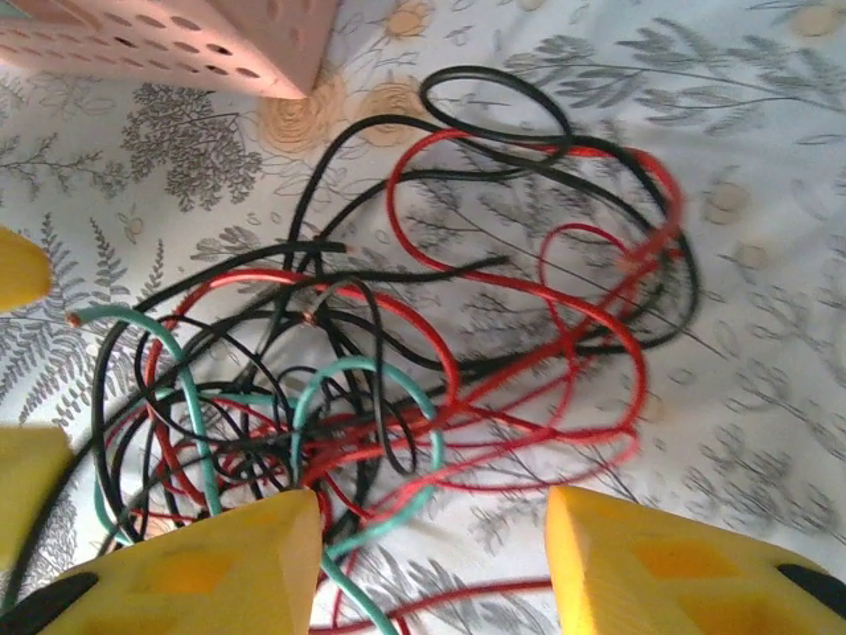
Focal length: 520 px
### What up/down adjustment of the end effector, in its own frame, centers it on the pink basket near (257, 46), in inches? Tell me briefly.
It's 3.2 inches up in the gripper's frame.

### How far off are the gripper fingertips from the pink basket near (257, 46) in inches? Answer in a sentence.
The distance separating the pink basket from the fingertips is 6.2 inches.

